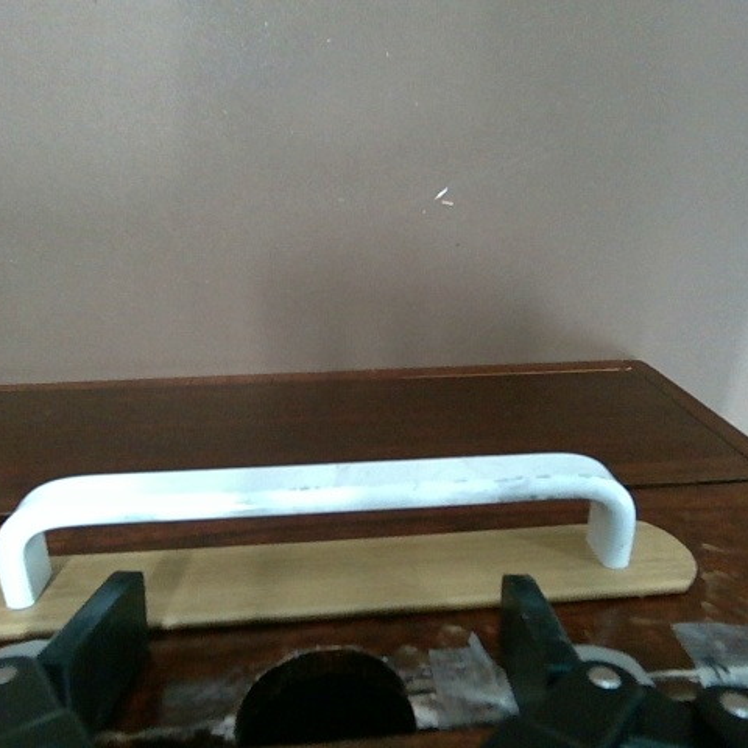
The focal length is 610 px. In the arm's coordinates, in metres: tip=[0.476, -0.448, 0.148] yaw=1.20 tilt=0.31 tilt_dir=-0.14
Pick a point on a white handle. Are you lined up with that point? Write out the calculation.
White handle: pixel (440, 482)
Going straight down, the gripper lands at: (322, 609)
Offset right in the picture ≈ 0.031 m
Offset up in the picture ≈ 0.039 m
Picture right, in the arm's axes = (cos(yaw), sin(yaw)) = (cos(1.20), sin(1.20)) = (0.362, 0.932)
Picture up, in the arm's axes = (-sin(yaw), cos(yaw)) = (-0.932, 0.362)
Move = offset right × picture right + offset up × picture up = 0.031 × (0.362, 0.932) + 0.039 × (-0.932, 0.362) = (-0.025, 0.043) m
Goal = tip + move = (0.476, -0.448) + (-0.025, 0.043) = (0.451, -0.405) m
Distance to move = √((-0.025)² + 0.043²) = 0.050 m
Lined up (within 0.02 m)? 0.050 ≥ 0.02, so no
